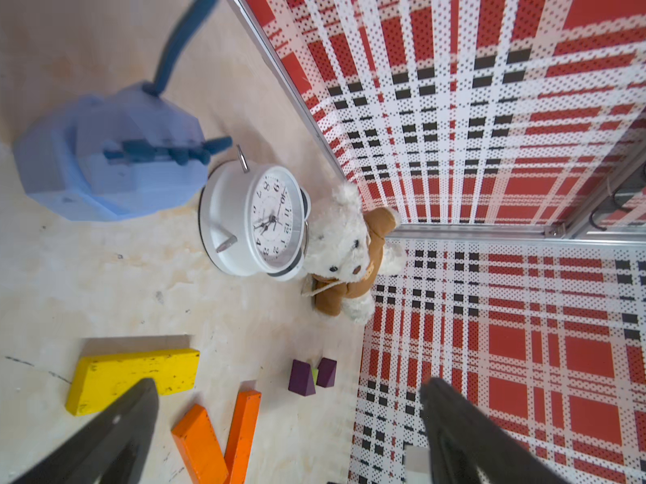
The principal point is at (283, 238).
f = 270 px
Q: State the position of the orange bar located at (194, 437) relative to the fingertips of the gripper as x, y, z values in cm, with the camera axes being x right, y down, z forward.
A: (-8.3, 11.3, 14.5)
Q: Give the coordinates of the clock relative to where the fingertips meet when the gripper is closed, in cm, camera axes x right, y down, z forward.
A: (-3.1, -8.2, 15.6)
